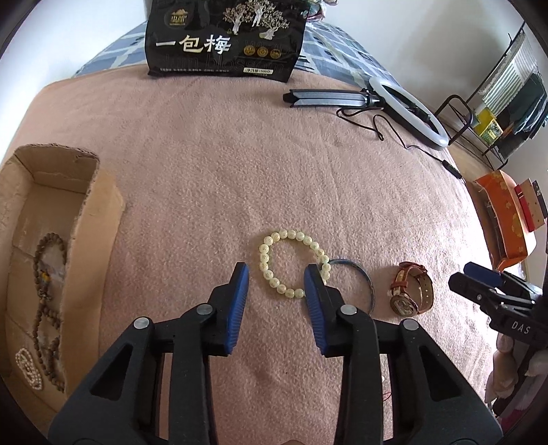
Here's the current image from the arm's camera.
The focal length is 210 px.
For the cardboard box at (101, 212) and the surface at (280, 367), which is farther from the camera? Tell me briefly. I'd go with the surface at (280, 367).
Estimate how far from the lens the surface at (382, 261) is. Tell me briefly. Roughly 199 mm from the viewpoint.
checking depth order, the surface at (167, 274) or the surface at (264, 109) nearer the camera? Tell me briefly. The surface at (167, 274) is closer to the camera.
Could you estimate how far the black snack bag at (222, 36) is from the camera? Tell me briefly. It's 211 mm away.
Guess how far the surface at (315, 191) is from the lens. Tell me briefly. Roughly 213 mm.
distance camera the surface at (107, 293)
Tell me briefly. Close to 125 mm.
